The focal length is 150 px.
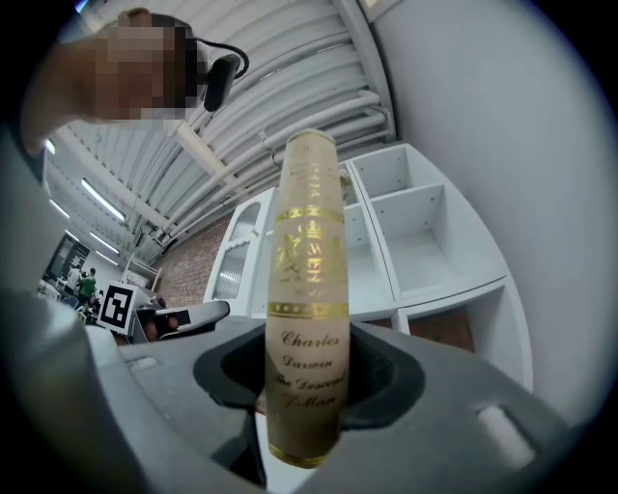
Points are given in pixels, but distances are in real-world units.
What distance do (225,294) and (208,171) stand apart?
6.099 ft

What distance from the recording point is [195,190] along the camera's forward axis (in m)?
2.023

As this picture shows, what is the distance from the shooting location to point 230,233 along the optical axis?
752 millimetres

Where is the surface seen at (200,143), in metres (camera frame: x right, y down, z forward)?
(-1.379, -1.285, 1.355)

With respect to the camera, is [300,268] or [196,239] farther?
[196,239]

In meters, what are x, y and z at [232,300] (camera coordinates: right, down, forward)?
(-0.279, 0.200, 0.471)

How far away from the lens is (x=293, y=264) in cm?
8.3

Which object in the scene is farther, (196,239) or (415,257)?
(196,239)

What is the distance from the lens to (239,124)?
4.357 ft

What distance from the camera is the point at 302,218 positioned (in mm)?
93

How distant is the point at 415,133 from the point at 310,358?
5.297 ft

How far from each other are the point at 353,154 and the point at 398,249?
1227 millimetres

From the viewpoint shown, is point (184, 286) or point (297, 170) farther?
point (184, 286)

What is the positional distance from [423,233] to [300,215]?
690 mm

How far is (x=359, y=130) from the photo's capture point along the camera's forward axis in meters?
1.108

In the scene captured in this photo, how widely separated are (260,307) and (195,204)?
218.9 centimetres

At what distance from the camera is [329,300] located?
7.9 centimetres

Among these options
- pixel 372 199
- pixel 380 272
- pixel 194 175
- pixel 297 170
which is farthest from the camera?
pixel 194 175

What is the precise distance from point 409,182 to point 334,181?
81.3 cm

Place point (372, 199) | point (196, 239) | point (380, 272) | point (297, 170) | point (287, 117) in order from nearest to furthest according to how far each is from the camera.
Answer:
point (297, 170)
point (380, 272)
point (372, 199)
point (287, 117)
point (196, 239)

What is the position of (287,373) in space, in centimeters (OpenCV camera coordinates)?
(-1.3, 7.2, 6.6)

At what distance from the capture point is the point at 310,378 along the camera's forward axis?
0.210 ft

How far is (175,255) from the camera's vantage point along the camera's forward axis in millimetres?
2297
